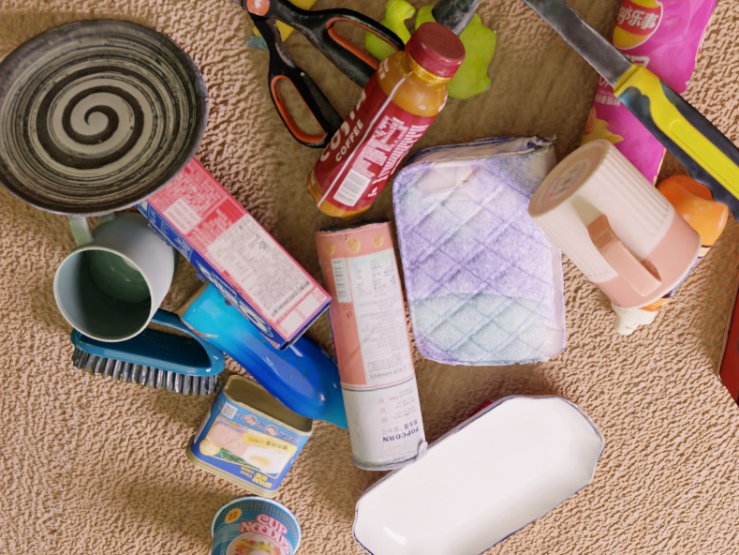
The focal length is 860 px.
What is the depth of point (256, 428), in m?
0.814
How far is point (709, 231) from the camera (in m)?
0.720
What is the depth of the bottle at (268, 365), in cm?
79.9
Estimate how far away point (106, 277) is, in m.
0.693
